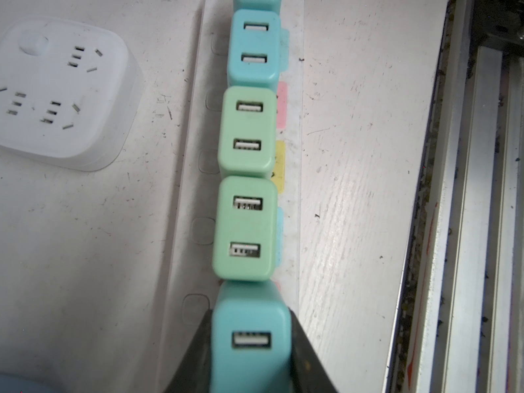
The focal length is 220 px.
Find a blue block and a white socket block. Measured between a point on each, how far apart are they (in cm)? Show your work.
Blue block: pixel (253, 46), depth ~ 10.9 cm
White socket block: pixel (57, 88), depth ~ 15.2 cm
Gap in the image plane ~ 13.3 cm
Depth gap = 15.2 - 10.9 = 4.3 cm
Distance = sqrt(gap in the image plane**2 + depth gap**2) = sqrt(13.3**2 + 4.3**2) = 14.0 cm
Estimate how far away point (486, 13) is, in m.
0.202
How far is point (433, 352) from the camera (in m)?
0.155
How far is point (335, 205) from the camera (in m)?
0.172
